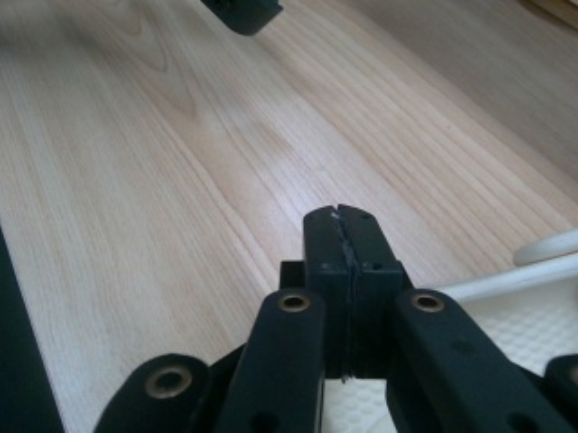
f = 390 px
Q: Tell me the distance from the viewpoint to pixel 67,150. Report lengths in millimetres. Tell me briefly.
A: The distance from the camera to pixel 67,150 is 195 mm.
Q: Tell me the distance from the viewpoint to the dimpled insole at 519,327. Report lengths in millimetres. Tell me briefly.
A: The distance from the camera to the dimpled insole at 519,327 is 124 mm.
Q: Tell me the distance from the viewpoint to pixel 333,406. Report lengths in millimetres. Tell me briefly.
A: The distance from the camera to pixel 333,406 is 110 mm.
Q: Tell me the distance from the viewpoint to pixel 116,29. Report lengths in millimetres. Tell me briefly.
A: The distance from the camera to pixel 116,29 is 242 mm.
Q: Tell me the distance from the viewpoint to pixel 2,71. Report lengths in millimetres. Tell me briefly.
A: The distance from the camera to pixel 2,71 is 227 mm.
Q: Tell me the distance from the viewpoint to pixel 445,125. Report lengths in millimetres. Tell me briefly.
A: The distance from the camera to pixel 445,125 is 198 mm.
